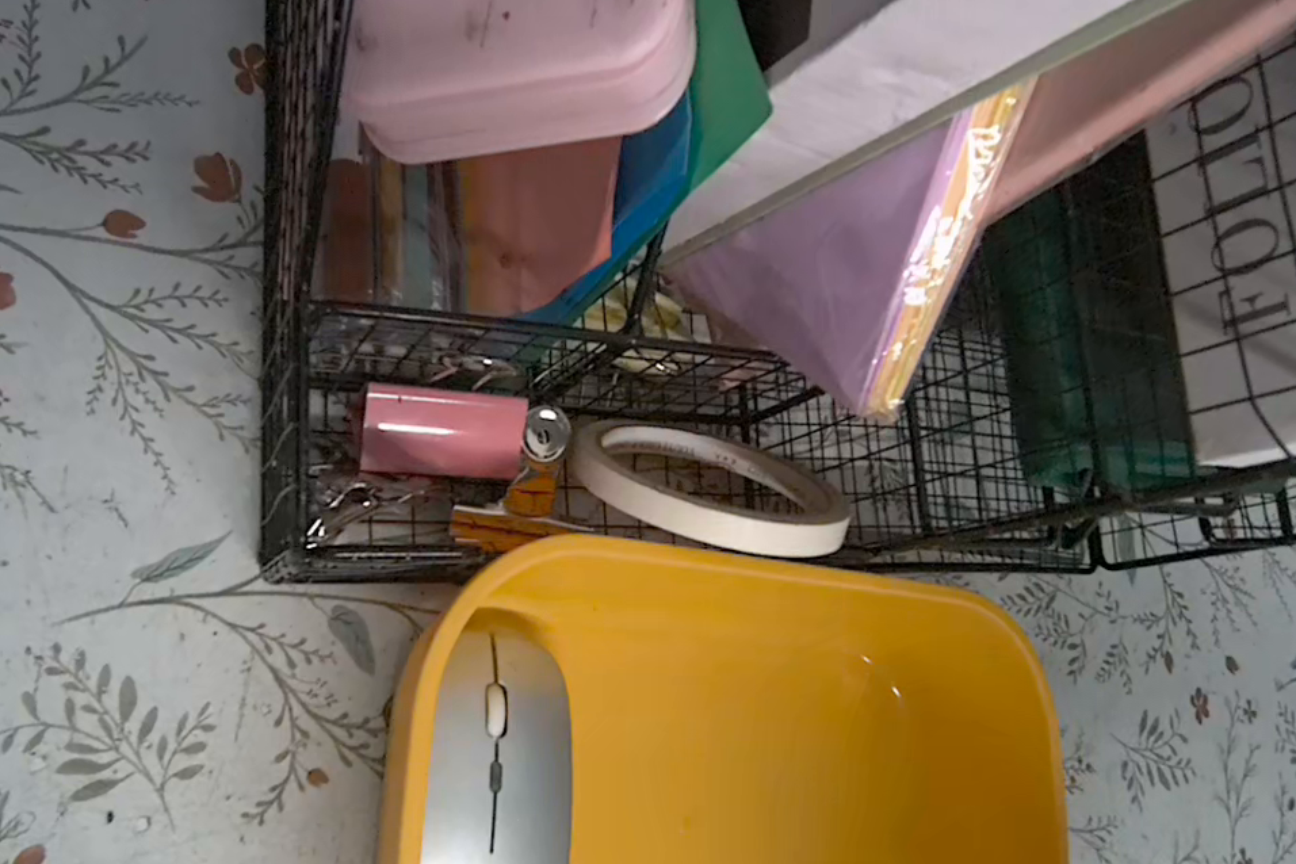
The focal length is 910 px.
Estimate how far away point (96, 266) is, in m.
0.272
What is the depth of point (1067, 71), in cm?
20.6
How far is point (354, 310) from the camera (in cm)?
22.8
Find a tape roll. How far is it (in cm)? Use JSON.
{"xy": [803, 534], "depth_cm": 27.0}
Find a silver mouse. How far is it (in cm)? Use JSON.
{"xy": [496, 838], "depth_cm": 26.6}
